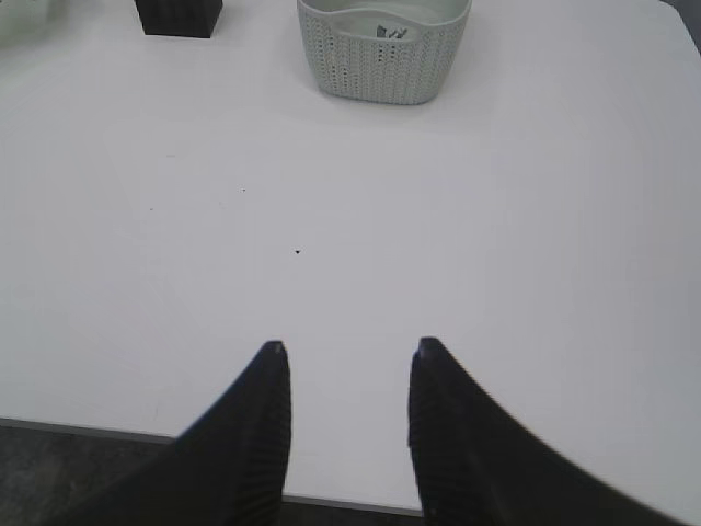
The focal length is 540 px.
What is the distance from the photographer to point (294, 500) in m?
0.313

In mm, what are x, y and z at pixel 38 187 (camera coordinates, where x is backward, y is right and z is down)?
(-443, -256, -44)

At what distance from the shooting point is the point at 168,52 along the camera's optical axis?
0.559 m

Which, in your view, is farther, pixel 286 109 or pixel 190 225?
pixel 286 109

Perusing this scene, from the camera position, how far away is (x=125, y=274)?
15.61 inches

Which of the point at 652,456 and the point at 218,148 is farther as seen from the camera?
the point at 218,148

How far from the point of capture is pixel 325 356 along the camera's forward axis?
0.361 m

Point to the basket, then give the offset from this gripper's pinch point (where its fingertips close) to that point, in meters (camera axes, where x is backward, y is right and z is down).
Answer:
[382, 61], offset (-0.349, 0.028, -0.182)

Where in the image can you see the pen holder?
(179, 14)

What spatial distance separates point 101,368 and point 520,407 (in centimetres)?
27.2

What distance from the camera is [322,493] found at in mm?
313

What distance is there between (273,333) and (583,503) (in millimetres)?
320

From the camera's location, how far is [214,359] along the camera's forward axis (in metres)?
0.358

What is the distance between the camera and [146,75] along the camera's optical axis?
53.5 centimetres

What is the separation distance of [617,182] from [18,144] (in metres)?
0.519

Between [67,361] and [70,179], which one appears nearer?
[67,361]

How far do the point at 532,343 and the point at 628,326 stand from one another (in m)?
0.071

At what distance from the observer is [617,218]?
43.9cm

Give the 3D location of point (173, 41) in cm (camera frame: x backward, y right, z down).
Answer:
(-57.0, -18.8, -21.1)
